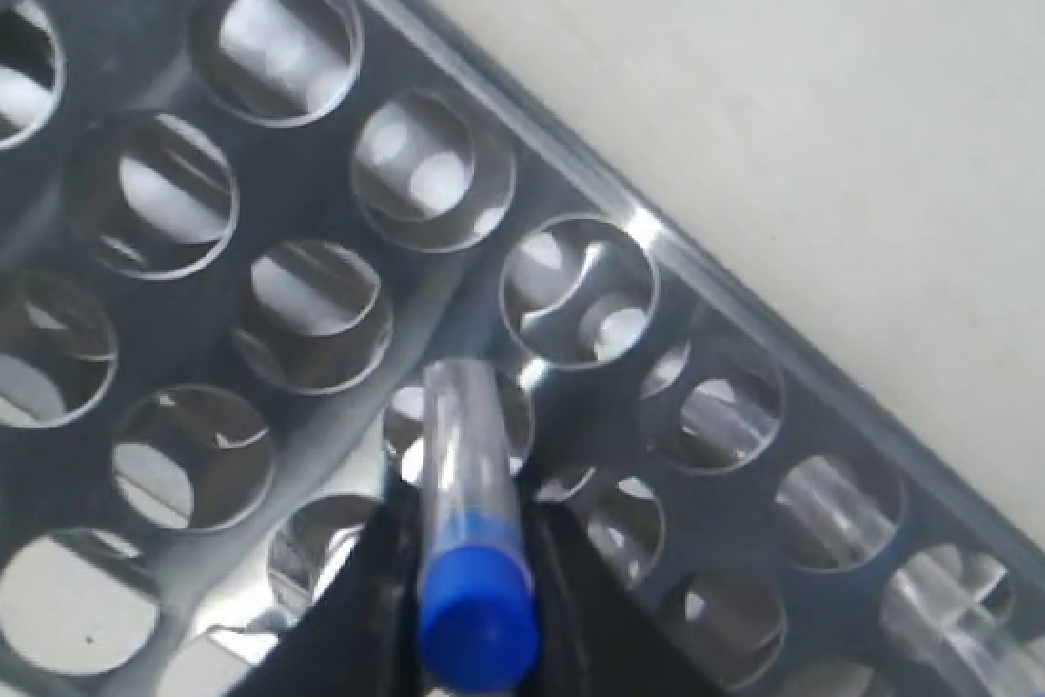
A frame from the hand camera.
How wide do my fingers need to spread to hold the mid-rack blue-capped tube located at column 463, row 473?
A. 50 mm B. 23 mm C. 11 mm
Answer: C
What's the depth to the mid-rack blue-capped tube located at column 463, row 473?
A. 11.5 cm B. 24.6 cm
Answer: A
